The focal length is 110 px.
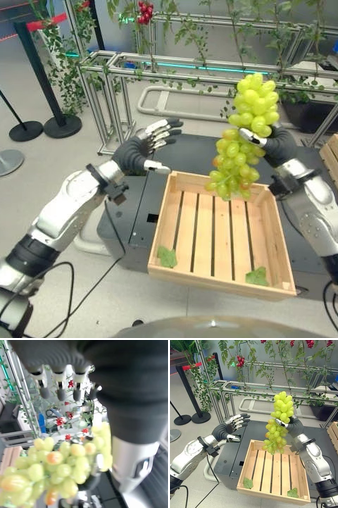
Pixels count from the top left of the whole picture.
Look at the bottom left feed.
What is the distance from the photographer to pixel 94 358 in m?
0.067

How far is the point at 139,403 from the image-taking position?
0.066m

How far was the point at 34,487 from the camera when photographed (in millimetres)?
162

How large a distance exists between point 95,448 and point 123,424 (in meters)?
0.154

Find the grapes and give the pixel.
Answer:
[52, 471]

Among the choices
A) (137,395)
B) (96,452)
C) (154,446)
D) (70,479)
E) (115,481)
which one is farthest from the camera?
(96,452)

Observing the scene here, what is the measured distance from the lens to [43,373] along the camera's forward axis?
136 mm

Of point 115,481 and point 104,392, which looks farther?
point 115,481

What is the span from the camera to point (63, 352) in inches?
3.10

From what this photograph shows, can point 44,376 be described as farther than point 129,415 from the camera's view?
Yes

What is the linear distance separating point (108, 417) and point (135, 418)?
0.020 metres

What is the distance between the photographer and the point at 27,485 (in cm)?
15.4

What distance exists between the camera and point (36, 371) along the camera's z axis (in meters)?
0.116

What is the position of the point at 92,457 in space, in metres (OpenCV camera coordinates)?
(0.018, 0.069, 0.223)

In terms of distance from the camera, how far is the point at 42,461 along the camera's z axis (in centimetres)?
17.6

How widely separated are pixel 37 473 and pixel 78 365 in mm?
158

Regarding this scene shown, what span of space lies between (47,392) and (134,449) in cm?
15.1

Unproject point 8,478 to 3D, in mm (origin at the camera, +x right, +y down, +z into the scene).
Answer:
(-106, 78, 144)
